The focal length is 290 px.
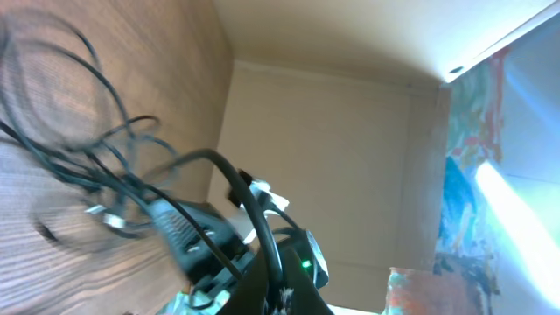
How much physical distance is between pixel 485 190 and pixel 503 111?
0.691 m

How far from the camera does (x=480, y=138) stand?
7.737ft

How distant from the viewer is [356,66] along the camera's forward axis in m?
0.935

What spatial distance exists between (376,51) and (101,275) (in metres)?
0.844

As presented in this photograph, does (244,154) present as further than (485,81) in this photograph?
No

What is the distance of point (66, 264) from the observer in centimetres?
37.1

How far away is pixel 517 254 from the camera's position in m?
2.120

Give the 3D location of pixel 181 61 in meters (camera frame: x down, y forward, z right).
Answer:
(-0.205, 0.601, -0.210)

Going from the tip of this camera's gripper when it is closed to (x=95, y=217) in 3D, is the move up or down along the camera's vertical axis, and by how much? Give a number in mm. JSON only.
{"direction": "down", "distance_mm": 54}

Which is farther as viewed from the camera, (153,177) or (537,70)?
(537,70)

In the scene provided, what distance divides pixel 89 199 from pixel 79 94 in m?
0.146

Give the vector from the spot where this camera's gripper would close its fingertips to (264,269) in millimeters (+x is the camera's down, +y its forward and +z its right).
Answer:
(-5, -22, -3)

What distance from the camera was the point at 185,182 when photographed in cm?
74.6

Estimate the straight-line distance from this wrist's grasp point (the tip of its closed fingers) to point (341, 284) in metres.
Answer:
0.931

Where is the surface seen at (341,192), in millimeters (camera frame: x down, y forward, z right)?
(114, 954, 205)

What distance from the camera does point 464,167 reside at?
2.340 metres

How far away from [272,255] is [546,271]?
274.7 centimetres

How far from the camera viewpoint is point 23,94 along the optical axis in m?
0.276

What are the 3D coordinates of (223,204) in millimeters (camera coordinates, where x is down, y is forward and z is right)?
(159, 978, -196)

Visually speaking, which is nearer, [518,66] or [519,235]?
[519,235]

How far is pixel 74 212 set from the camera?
1.211 feet

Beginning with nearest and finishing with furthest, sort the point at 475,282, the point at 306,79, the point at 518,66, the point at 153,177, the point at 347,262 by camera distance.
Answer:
the point at 153,177, the point at 347,262, the point at 306,79, the point at 475,282, the point at 518,66

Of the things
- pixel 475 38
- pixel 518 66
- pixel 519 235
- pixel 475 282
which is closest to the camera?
pixel 475 38

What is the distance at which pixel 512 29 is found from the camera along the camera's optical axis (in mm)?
650

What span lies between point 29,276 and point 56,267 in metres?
0.037

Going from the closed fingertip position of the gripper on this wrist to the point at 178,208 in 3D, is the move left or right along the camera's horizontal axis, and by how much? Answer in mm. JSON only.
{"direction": "left", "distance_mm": 95}

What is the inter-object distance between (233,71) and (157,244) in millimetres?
641
